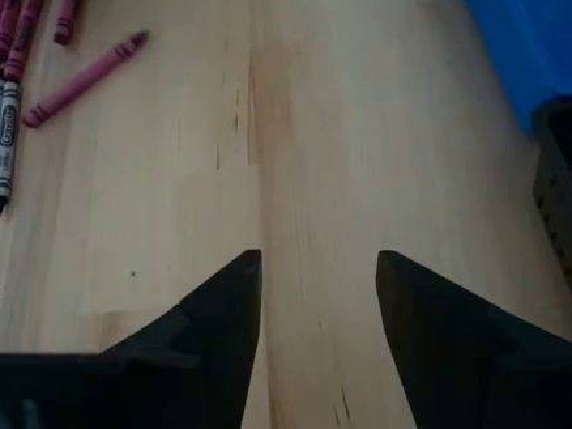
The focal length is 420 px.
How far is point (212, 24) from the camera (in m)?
0.252
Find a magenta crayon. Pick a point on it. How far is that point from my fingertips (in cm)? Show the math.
Where the fingertips would meet: at (328, 271), depth ≈ 11.0 cm
Magenta crayon: at (116, 56), depth ≈ 25.8 cm
Ahead = object depth − fingertip depth = 25.8 − 11.0 = 14.8 cm
Right of the fingertips ≈ -11.5 cm
Down from the fingertips ≈ -10.5 cm
Total distance = √(ahead² + right² + down²) = √(14.8² + (-11.5)² + (-10.5)²) = 21.5 cm
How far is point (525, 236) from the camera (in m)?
0.176
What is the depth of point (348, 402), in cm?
16.7
